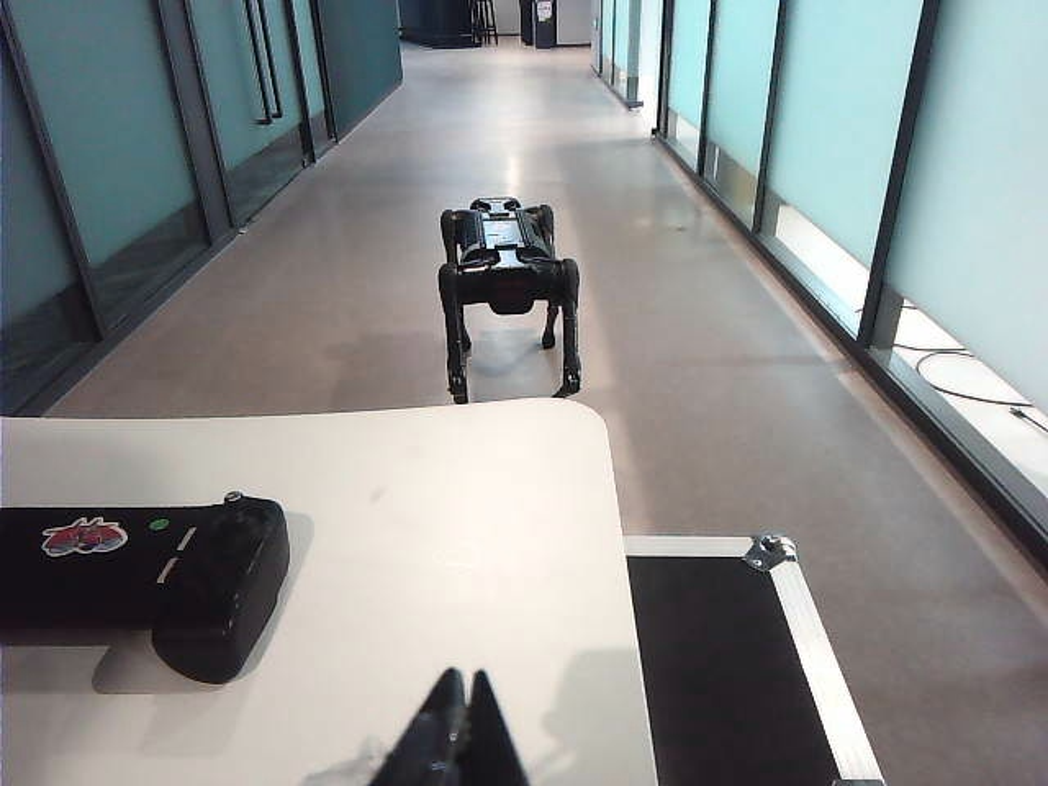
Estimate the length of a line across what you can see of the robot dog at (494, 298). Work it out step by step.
Physical size ≈ 29.3 cm
Opposite edges: (443, 301), (577, 295)
Size in pixels = √((577 - 443)² + (301 - 295)²) = 134 px
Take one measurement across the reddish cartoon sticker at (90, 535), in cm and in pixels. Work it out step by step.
Physical size ≈ 4.4 cm
Opposite edges: (44, 539), (125, 532)
Size in pixels = √((125 - 44)² + (539 - 532)²) = 81 px
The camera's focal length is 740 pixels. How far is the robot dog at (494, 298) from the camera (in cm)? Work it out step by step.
Distance = focal length × physical size / size in pixels = 740 × 29.3 / 134 = 161.8 cm
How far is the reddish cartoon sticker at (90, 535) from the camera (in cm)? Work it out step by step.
Distance = focal length × physical size / size in pixels = 740 × 4.4 / 81 = 40.2 cm
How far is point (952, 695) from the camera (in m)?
1.160
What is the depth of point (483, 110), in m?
5.448
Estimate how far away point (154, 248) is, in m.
2.586
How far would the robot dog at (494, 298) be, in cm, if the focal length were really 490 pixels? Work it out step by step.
Distance = focal length × physical size / size in pixels = 490 × 29.3 / 134 = 107.1 cm
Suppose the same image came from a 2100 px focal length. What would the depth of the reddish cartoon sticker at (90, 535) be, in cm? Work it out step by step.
Distance = focal length × physical size / size in pixels = 2100 × 4.4 / 81 = 114.1 cm
